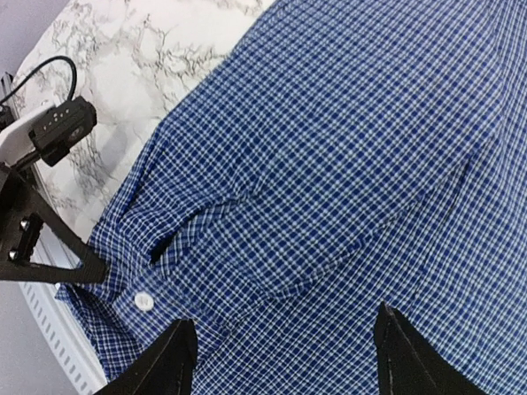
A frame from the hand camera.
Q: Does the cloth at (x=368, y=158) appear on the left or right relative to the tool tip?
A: Right
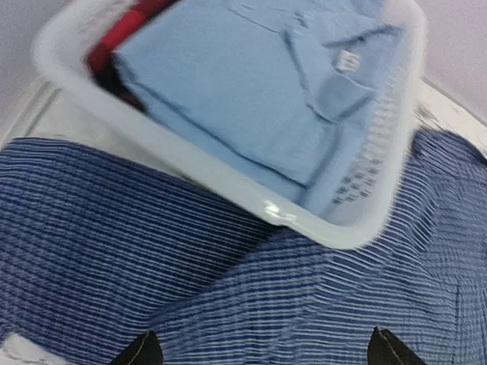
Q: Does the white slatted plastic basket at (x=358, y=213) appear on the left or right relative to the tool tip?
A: Right
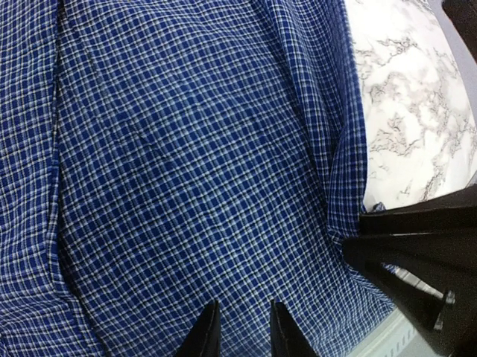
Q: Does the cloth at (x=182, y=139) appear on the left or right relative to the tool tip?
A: Left
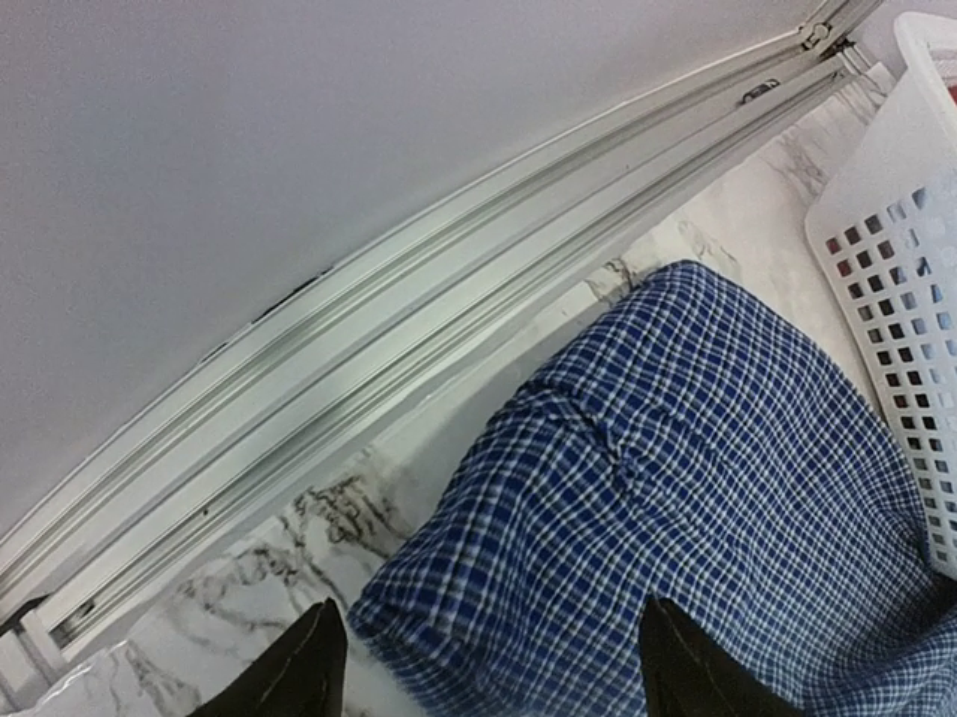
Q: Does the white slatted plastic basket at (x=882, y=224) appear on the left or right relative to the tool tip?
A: Right
